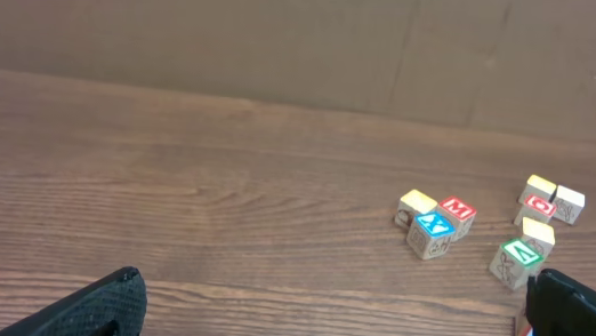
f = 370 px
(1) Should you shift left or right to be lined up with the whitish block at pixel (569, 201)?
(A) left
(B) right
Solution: (B) right
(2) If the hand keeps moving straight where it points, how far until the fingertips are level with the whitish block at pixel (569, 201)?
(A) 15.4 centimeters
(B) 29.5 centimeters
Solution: (B) 29.5 centimeters
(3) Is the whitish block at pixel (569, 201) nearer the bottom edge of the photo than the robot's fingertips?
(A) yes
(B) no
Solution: (B) no
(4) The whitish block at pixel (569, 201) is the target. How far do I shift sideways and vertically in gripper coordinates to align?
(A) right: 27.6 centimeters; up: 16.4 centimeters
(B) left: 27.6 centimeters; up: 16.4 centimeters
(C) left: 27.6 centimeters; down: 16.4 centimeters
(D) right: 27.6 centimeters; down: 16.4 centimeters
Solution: (D) right: 27.6 centimeters; down: 16.4 centimeters
